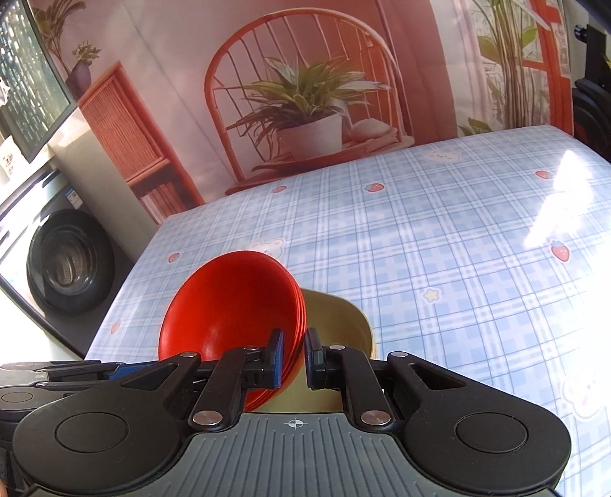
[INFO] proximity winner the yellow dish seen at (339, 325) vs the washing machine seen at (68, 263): the yellow dish
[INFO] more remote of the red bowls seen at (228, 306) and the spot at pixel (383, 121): the spot at pixel (383, 121)
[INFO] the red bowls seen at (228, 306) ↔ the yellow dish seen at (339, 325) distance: 0.090 m
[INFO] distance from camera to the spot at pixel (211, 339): 0.199 m
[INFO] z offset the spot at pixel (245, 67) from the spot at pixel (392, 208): 0.119 m
